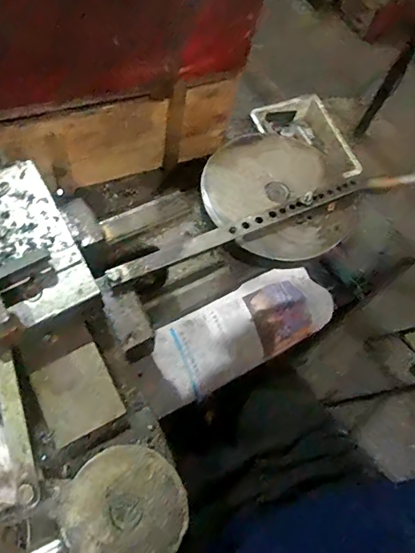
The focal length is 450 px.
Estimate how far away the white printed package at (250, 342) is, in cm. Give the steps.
Edge pixels: (151, 397), (333, 300)
Actual size ≈ 27.8 cm
Size in the image = √((333 − 151)² + (397 − 300)²) = 206 px
Distance from the camera = focal length × actual size ÷ size in the image = 450 × 27.8 ÷ 206 = 60.7 cm
